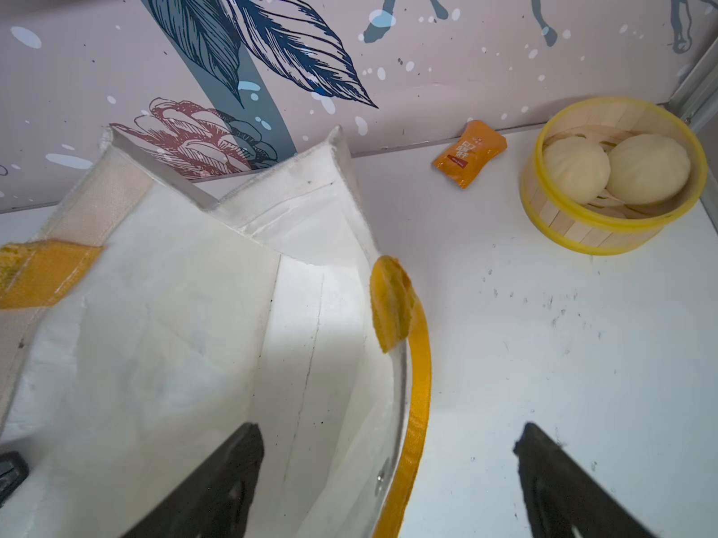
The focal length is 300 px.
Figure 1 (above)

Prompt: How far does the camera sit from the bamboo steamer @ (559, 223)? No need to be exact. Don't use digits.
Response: Three hundred twenty-three millimetres

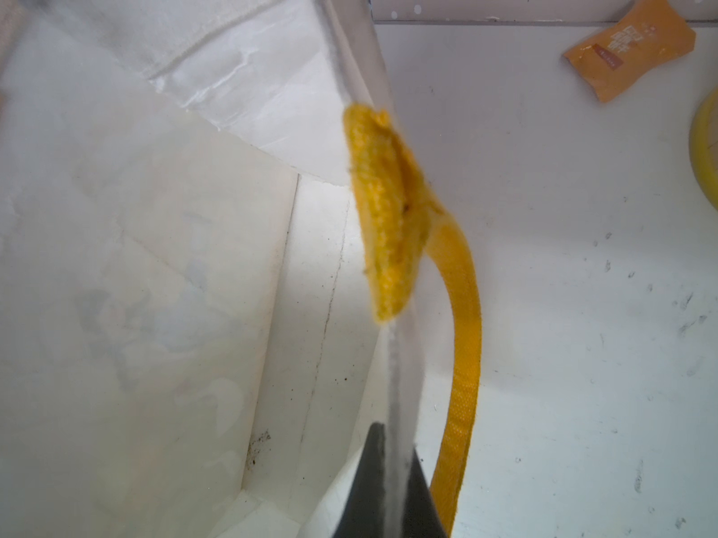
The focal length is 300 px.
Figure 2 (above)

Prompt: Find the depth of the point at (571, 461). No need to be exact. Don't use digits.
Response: Two hundred twenty-two millimetres

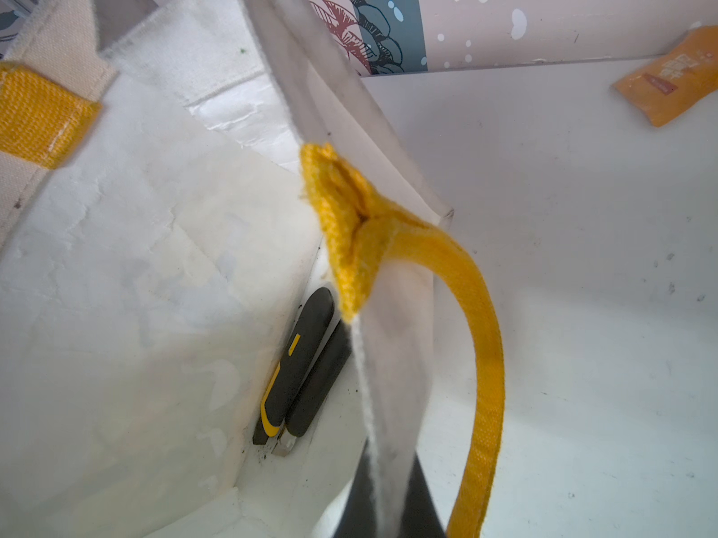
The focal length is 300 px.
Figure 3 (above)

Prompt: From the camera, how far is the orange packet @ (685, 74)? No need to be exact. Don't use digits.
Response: Two hundred forty-four millimetres

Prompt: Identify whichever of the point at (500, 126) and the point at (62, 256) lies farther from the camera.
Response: The point at (500, 126)

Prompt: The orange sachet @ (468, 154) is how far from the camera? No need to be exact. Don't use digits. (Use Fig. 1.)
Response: Four hundred six millimetres

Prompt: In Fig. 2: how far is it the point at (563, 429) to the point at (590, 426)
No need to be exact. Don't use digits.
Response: Twenty millimetres

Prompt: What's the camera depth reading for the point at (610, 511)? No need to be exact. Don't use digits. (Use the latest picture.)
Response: One hundred ninety-five millimetres

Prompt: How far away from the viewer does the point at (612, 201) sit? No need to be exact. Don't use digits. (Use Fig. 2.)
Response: Two hundred forty-four millimetres

